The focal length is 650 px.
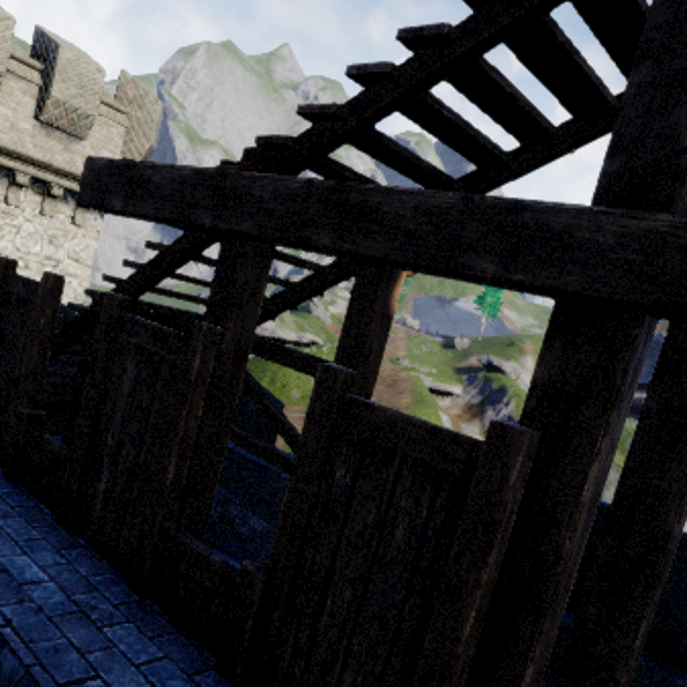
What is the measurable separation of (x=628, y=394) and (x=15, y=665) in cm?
309

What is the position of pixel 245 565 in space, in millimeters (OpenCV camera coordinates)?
(-507, 1143, 3233)

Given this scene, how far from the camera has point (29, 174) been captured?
16.3 m

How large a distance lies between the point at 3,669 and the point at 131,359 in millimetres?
1984

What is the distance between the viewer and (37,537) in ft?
13.9

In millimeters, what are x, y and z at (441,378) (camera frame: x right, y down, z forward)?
(9549, 3692, 65590)

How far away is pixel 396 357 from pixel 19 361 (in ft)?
207

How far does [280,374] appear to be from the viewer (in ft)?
180

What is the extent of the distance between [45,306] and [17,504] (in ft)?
5.09

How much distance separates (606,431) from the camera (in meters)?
2.83

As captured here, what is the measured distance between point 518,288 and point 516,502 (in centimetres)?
104

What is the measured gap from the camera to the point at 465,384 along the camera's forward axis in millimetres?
68515

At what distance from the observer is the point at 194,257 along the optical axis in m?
5.31

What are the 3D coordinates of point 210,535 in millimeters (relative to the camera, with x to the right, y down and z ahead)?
(-1651, 2379, 7802)

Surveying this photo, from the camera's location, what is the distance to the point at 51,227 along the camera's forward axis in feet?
57.7

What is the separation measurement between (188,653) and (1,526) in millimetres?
1781

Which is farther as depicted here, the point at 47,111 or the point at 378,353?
the point at 47,111

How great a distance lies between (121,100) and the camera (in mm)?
18251

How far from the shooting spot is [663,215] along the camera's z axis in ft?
8.82
